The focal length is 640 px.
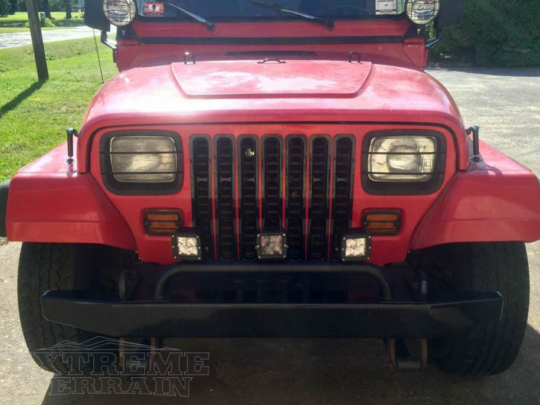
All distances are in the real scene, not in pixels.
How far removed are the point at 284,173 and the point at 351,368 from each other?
4.13 feet

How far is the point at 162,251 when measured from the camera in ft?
9.01

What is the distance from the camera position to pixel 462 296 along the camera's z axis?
8.44ft

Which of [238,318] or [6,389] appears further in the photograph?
[6,389]

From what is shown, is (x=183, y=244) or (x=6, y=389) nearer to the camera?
(x=183, y=244)

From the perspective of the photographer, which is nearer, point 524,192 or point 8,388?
point 524,192

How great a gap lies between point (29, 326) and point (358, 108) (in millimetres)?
1771

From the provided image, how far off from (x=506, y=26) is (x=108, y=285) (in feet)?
61.4

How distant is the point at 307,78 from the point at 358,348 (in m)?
1.51

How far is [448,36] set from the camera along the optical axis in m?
19.5

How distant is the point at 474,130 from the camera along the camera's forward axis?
9.21ft

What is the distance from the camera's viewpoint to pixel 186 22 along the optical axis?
3841 millimetres

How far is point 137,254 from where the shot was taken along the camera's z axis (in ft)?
9.91

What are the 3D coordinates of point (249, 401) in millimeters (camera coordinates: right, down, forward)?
(-95, 943, 3026)

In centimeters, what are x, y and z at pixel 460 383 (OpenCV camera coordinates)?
(95, 90, 317)

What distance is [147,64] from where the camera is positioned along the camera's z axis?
3.68 metres

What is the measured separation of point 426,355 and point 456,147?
1.02 m

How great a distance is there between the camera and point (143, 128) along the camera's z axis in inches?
100

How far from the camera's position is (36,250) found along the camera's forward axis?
283cm

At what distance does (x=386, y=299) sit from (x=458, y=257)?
22.1 inches

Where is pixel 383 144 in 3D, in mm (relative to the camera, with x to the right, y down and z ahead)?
(462, -237, 2593)
